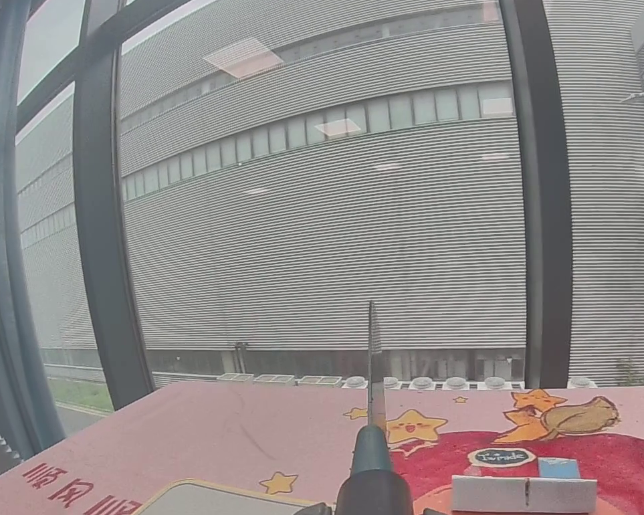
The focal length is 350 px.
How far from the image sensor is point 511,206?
0.775 meters

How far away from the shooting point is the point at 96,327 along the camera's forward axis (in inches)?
47.61

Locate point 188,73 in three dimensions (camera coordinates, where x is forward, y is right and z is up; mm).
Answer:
(1155, -465, 641)

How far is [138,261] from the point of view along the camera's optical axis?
1308mm

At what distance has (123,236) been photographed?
133.4 centimetres

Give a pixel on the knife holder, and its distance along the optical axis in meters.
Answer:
(524,494), 0.193 meters

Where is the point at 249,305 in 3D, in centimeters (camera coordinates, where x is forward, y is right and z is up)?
(109.5, -23.1, -14.6)

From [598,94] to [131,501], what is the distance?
1.087 m

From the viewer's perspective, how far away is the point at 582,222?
656 millimetres

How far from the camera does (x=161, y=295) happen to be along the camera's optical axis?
1.264 m

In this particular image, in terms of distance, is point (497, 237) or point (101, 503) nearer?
point (101, 503)

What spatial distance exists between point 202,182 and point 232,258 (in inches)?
10.67

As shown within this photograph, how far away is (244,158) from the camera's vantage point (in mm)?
1073

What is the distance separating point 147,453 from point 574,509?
463mm

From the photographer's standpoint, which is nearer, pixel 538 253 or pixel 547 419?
pixel 547 419

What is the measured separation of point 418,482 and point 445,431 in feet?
0.320

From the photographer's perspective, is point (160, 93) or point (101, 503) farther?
point (160, 93)

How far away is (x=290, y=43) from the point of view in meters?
0.994
